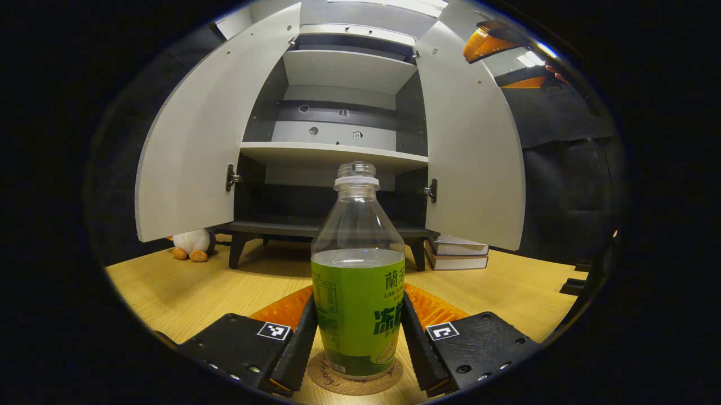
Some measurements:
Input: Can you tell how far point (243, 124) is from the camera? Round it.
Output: 12 in.
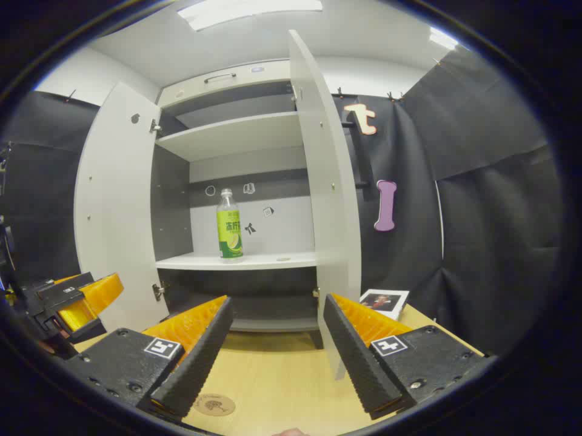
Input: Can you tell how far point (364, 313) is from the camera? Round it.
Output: 4 in.
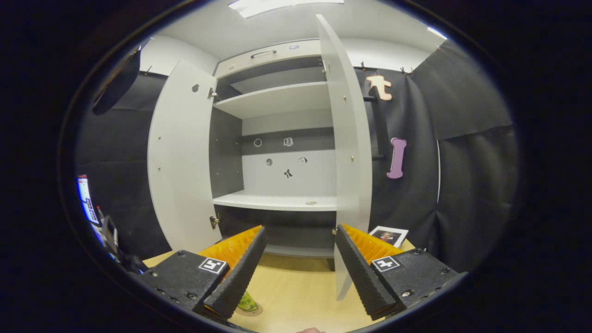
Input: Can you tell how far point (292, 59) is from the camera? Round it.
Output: 16 in.
